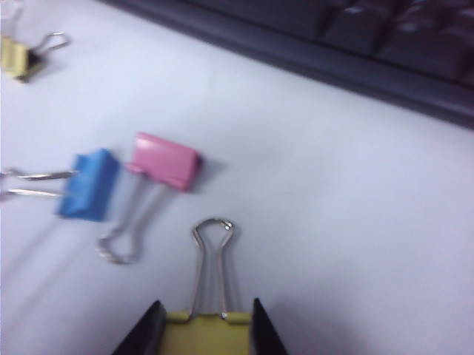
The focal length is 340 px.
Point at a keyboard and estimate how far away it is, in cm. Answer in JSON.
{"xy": [404, 52], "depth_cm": 13.5}
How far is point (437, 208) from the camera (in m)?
0.12
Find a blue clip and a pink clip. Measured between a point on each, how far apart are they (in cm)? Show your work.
Blue clip: pixel (87, 192), depth ~ 12.0 cm
Pink clip: pixel (167, 162), depth ~ 12.7 cm
Difference across the image ~ 2.9 cm
Depth difference = 12.7 - 12.0 = 0.7 cm
Straight-line distance = sqrt(difference across the image**2 + depth difference**2) = sqrt(2.9**2 + 0.7**2) = 3.0 cm
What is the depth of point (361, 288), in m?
0.11
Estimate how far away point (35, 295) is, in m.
0.11
